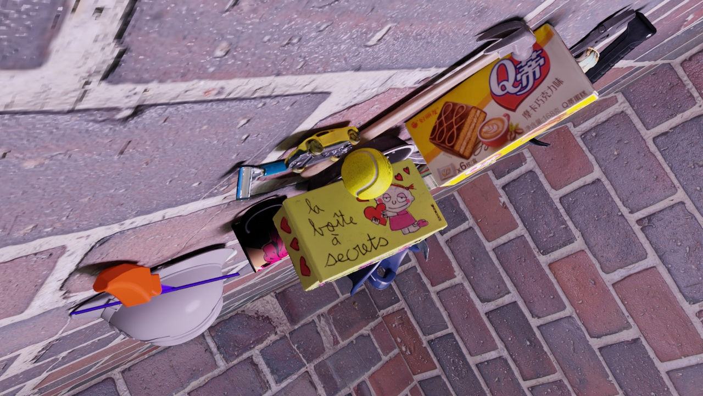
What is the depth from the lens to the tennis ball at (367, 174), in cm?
64.5
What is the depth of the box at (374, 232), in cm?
71.4
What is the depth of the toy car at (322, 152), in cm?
57.0
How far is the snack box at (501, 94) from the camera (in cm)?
68.8
